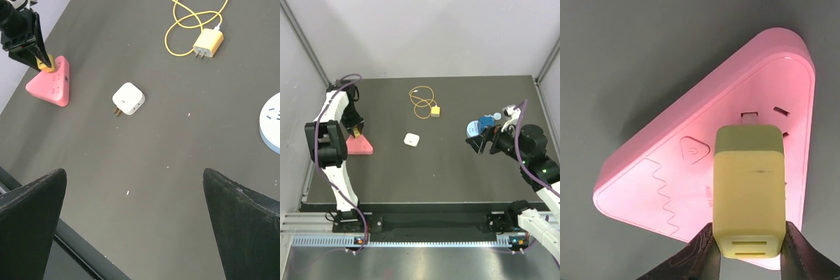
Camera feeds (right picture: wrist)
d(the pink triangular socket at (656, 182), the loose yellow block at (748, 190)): 62 mm
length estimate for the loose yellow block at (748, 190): 59 mm
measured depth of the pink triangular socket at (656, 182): 166 mm
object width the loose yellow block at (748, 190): 27 mm
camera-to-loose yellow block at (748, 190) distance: 126 mm
